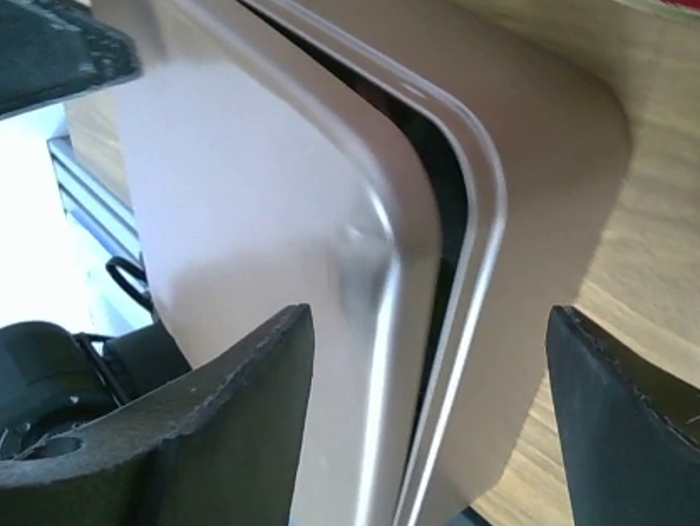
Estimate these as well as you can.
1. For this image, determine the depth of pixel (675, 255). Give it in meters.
0.160 meters
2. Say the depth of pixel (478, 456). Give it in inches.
8.3 inches
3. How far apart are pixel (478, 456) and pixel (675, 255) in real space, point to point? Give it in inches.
3.7 inches
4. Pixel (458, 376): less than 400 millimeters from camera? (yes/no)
Yes
